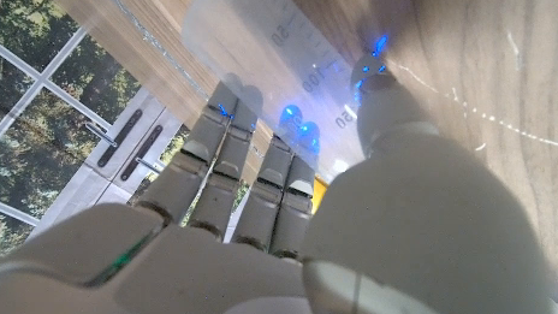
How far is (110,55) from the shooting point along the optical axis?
0.494m

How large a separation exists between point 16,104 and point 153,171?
23.0cm

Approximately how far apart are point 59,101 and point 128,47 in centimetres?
18.9

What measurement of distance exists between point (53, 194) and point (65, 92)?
16.7 centimetres

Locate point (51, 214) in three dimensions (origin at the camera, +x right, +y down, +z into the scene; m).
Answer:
(-0.410, 0.096, 0.463)

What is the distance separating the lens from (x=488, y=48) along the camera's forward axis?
0.102 m

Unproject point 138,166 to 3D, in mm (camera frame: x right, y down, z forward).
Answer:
(-286, 19, 539)

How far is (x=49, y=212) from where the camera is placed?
1.512ft

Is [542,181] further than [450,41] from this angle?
Yes

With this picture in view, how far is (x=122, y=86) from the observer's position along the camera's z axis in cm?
50.8

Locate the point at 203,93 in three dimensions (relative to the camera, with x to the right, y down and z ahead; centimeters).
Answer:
(-9.5, -7.3, 34.1)

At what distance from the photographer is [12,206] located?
17.00 inches

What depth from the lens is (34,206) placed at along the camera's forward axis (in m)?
0.448

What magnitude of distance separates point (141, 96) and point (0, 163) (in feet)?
0.785

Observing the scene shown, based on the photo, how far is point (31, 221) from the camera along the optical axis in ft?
1.471

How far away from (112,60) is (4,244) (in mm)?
345

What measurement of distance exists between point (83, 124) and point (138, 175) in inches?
4.94

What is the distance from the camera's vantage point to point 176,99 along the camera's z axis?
44.8 cm

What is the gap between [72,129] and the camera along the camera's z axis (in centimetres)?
46.9
